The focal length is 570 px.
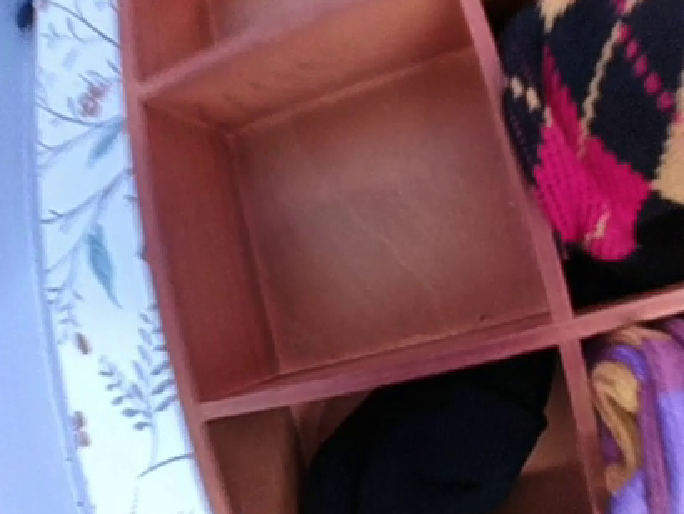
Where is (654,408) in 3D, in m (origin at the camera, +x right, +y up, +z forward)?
(0.055, -0.027, 0.088)

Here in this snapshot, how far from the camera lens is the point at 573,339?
101 mm

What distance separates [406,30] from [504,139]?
0.157 feet

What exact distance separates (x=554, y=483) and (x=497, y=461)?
30 millimetres

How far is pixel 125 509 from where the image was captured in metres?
0.202

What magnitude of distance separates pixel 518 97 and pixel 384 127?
0.066m

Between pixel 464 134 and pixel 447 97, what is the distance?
0.012m

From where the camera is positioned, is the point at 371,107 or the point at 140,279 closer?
the point at 371,107

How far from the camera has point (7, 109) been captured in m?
0.273

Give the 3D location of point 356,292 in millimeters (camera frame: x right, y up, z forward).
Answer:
(4, -10, 165)

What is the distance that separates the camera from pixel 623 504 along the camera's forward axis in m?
0.089

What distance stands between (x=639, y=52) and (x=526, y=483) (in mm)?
117

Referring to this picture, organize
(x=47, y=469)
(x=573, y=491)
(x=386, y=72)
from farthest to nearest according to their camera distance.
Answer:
(x=47, y=469)
(x=386, y=72)
(x=573, y=491)

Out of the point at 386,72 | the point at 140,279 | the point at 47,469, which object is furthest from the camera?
the point at 47,469

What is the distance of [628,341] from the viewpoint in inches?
3.81

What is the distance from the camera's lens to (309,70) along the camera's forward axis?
15.1cm

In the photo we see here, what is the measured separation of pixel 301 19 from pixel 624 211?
0.275ft

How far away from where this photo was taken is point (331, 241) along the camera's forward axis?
0.553ft

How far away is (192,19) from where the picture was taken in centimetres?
17.5

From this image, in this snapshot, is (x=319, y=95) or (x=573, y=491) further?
(x=319, y=95)

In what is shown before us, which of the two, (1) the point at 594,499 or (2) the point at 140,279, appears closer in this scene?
(1) the point at 594,499

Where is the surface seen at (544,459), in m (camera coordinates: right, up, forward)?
(0.056, -0.057, 0.144)

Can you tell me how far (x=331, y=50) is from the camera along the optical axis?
14.1cm
